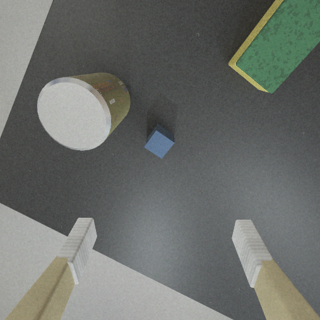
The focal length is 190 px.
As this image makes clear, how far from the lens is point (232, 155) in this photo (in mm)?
316

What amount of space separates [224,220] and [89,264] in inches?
74.41

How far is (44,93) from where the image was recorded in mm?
177

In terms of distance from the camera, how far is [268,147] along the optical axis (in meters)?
0.307

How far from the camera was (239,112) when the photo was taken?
0.283m

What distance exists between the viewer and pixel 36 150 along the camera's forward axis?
0.331 m

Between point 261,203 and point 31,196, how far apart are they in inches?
17.61

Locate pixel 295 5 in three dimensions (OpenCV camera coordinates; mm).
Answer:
(141, -161, 193)

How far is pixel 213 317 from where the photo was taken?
85.36 inches

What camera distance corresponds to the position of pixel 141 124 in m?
0.300

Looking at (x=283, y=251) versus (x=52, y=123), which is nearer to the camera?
(x=52, y=123)

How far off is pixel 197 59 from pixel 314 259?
0.489 m

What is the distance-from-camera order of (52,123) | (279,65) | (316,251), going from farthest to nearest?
(316,251) → (279,65) → (52,123)

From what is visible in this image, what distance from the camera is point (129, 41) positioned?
248 millimetres

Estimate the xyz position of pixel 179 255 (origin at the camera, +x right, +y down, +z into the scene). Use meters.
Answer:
(0.044, 0.216, 0.437)

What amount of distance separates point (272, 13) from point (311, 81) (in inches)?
4.58

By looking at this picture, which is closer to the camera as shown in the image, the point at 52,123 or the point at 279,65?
the point at 52,123
